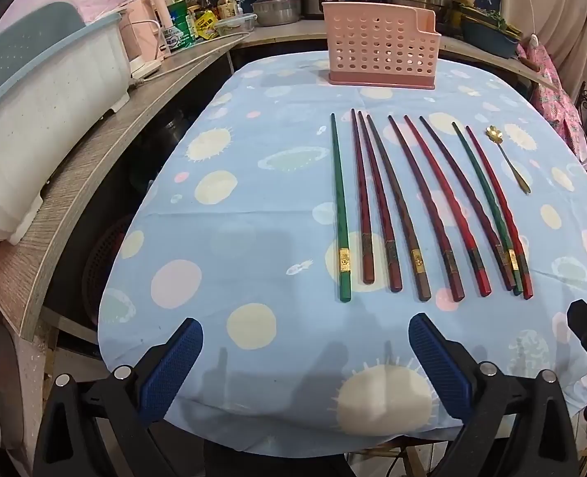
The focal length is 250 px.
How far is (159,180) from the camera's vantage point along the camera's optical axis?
278mm

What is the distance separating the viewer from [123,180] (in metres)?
0.577

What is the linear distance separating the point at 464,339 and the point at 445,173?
0.164 metres

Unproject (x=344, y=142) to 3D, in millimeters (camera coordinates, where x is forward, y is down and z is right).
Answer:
(261, -106, 56)

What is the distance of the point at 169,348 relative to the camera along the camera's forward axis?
0.081 m

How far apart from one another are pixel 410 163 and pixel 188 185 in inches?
9.39

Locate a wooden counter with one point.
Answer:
(97,157)

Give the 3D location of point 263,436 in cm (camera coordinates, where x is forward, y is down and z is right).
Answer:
(12.7, 12.8, -2.1)

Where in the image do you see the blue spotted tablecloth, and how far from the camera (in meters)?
(241, 222), 0.219 meters

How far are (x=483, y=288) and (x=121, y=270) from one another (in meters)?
0.323

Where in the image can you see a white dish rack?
[43, 112]

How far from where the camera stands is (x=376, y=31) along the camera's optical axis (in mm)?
266

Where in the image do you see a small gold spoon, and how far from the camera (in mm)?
(508, 161), 218 mm

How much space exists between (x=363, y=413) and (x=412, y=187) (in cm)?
19.1

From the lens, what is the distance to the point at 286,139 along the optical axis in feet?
0.915

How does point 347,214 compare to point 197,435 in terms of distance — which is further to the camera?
point 347,214

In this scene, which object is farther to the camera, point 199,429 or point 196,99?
point 196,99

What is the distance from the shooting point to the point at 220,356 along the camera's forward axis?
0.510 ft

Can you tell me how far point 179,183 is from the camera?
0.267 meters

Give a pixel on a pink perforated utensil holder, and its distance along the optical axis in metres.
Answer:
(380,46), 0.286 metres

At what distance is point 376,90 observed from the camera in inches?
12.99

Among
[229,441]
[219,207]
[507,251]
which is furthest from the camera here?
[219,207]
